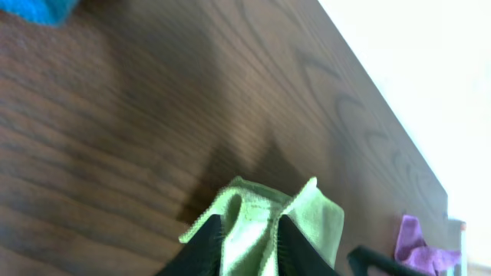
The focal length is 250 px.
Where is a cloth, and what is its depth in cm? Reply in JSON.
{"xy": [430, 260], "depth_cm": 45.0}
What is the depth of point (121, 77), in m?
0.155
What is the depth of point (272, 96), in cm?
25.3
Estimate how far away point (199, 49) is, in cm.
19.6
